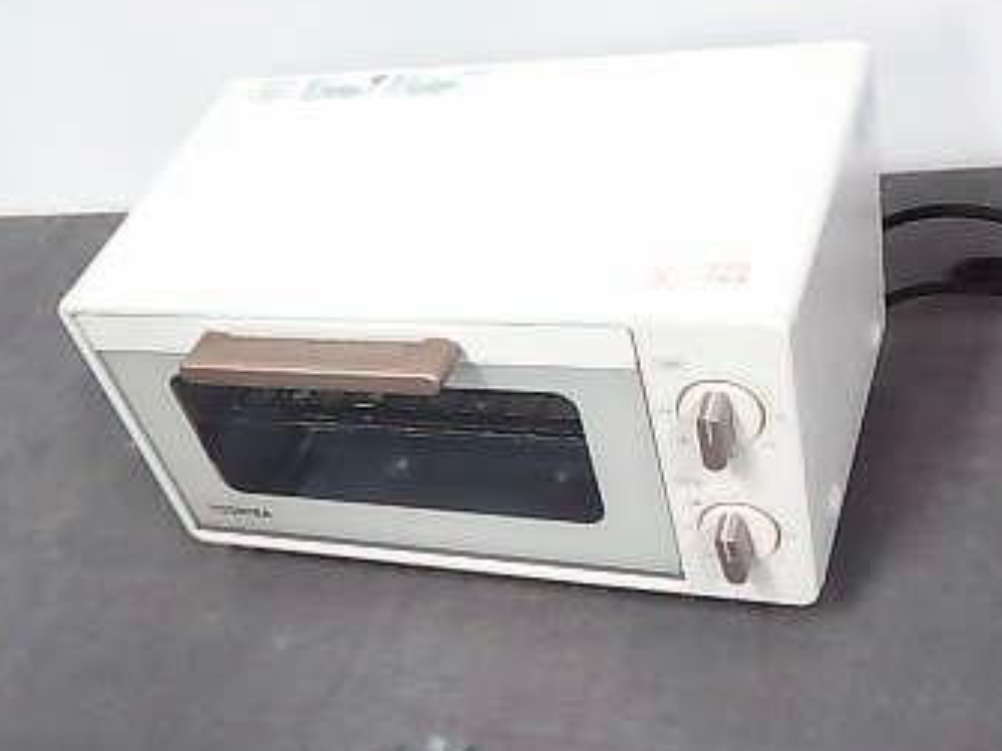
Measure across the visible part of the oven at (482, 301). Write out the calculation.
Actual size: about 26.8 cm
Endpoints: (453, 569), (509, 63)
Apparent size = sqrt((509 - 453)^2 + (569 - 63)^2) = 509 px
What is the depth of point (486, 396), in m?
0.610
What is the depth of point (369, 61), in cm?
94.4
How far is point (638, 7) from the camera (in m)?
0.853
